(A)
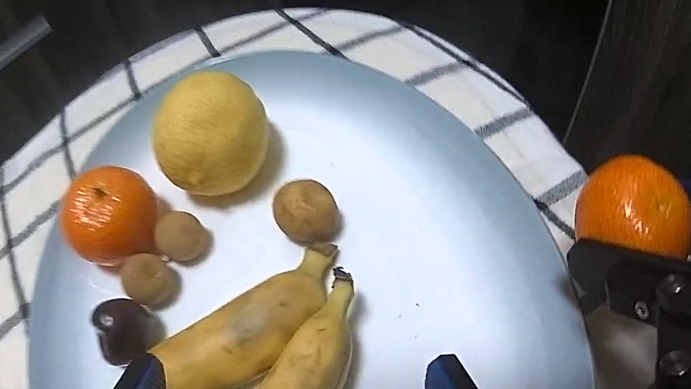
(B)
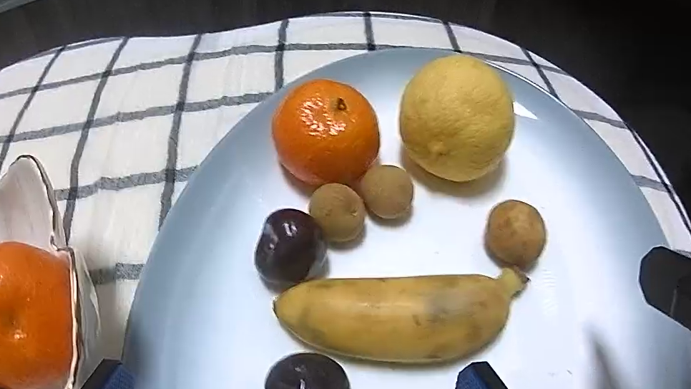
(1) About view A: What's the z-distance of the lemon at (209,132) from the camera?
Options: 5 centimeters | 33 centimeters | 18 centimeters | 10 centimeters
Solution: 18 centimeters
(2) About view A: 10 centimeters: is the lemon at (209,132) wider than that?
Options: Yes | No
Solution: No
